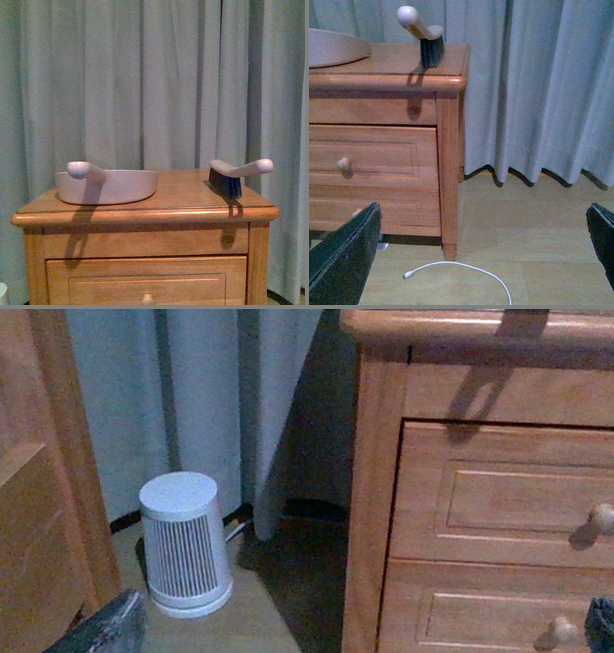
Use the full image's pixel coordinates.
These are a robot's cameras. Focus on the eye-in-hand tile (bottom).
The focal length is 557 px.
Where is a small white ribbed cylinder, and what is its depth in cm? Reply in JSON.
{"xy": [185, 544], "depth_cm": 77.4}
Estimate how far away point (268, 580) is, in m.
0.890
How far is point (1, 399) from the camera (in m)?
0.397
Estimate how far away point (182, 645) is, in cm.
77.1
